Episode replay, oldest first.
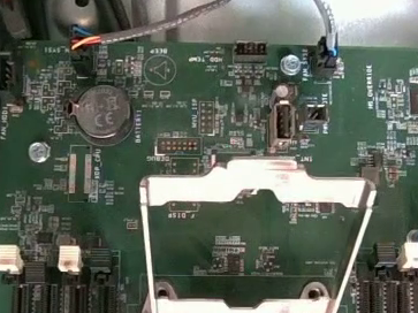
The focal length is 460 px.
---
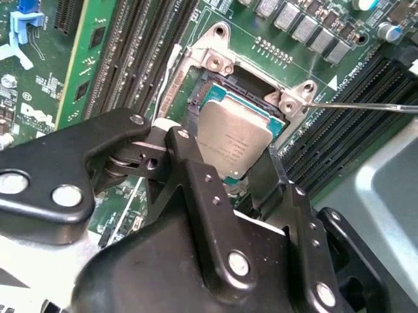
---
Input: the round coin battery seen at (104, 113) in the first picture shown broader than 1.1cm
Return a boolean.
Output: True
